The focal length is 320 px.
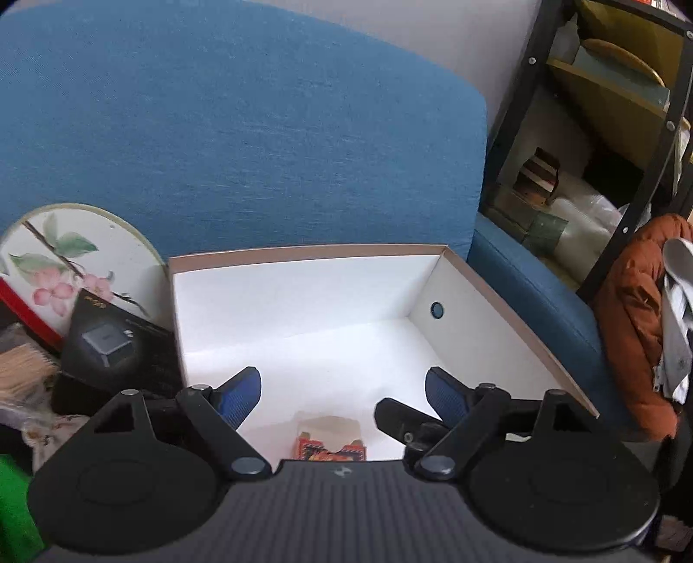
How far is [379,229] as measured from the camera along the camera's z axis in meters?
0.34

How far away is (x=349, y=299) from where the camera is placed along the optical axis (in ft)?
1.11

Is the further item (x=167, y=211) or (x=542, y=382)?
(x=542, y=382)

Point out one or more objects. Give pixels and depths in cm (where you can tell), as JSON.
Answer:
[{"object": "white cardboard box", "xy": [299, 298], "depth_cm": 30.2}, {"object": "red card box", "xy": [331, 448], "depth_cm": 23.5}, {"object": "black shelf", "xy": [607, 129]}, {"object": "orange jacket", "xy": [637, 312]}, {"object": "black carton", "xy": [113, 346], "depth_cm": 18.1}, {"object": "floral plate", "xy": [65, 251]}]

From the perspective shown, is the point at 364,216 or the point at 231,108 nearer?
the point at 231,108

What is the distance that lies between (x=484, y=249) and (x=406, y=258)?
0.15 meters

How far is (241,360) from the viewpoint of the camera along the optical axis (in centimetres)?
28.9

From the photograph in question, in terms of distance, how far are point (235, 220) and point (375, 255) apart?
0.14m

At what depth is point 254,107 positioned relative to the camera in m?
0.22

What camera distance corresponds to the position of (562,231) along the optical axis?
1.777ft

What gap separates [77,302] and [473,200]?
44.8 centimetres

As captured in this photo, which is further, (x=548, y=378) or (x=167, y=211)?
(x=548, y=378)

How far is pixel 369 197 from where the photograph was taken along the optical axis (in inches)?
12.43

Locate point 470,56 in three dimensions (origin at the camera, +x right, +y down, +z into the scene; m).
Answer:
(0.188, -0.347, 0.348)

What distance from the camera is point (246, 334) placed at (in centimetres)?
29.8

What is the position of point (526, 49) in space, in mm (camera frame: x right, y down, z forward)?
(320, -421, 364)

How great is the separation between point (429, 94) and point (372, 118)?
8.7cm

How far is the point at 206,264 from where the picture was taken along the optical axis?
22.6 centimetres
